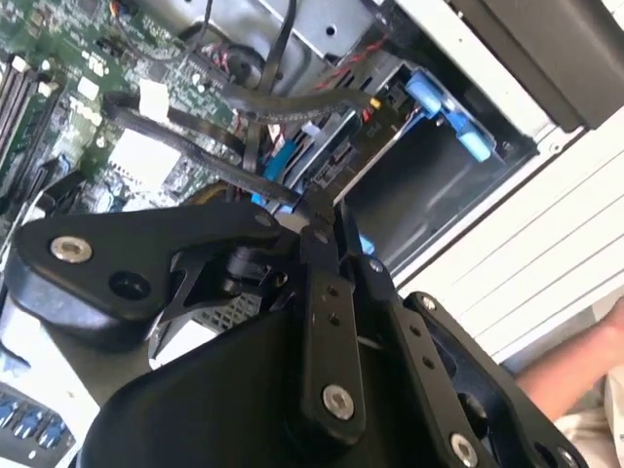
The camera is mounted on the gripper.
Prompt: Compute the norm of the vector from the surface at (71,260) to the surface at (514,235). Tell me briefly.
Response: They're about 386 mm apart.

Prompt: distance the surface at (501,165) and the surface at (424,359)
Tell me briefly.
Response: Around 128 mm, point to point.

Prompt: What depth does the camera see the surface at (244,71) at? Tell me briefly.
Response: Somewhere near 283 mm.

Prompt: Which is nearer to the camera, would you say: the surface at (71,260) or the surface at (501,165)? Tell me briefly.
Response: The surface at (71,260) is nearer the lens.

